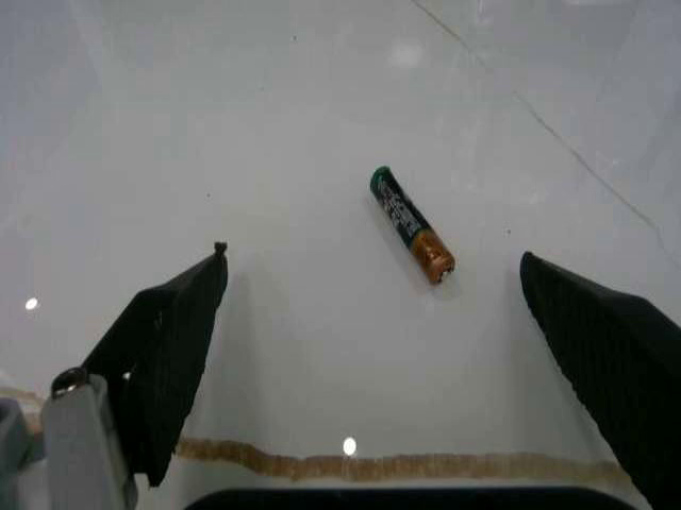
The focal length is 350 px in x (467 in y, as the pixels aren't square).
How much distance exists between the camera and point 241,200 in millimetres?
152

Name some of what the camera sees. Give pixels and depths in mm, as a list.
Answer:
- small battery [412,224]: 123 mm

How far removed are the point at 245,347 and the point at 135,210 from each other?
0.08m

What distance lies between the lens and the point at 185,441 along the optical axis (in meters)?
0.10

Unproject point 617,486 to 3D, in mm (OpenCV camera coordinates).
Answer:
(74, 46, 89)

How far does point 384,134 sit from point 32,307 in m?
0.16

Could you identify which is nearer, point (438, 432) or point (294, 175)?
point (438, 432)

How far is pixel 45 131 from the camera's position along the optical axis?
191 mm

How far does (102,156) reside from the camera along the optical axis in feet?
0.57

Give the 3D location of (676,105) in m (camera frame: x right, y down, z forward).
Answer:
(0.163, -0.053, 0.164)

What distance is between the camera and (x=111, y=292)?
0.13 m

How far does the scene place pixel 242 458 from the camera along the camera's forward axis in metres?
0.10

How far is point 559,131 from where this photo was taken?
0.16 meters

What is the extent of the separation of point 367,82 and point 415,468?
151 mm

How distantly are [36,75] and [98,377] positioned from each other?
0.787 feet

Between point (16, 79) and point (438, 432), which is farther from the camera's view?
point (16, 79)

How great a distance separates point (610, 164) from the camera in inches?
5.82

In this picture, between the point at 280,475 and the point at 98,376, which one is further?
the point at 280,475
